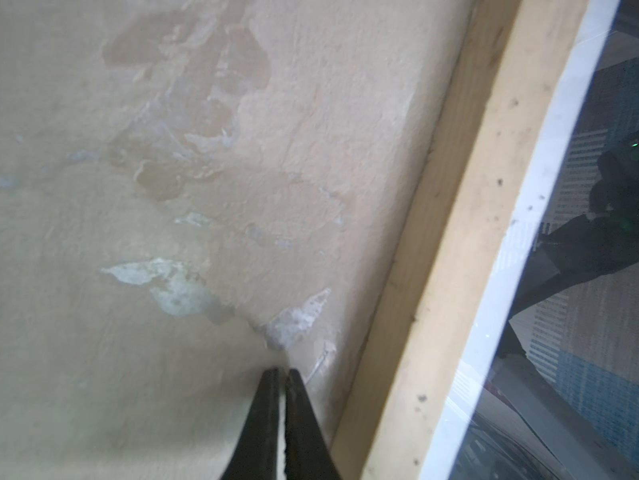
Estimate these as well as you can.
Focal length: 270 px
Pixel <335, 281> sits 4 inches from the camera.
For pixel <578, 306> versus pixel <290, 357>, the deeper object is pixel <578, 306>.
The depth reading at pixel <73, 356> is 3 inches.
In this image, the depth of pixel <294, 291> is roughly 4 inches.
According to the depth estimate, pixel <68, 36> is 3 inches from the camera.
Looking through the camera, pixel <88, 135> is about 3 inches away.
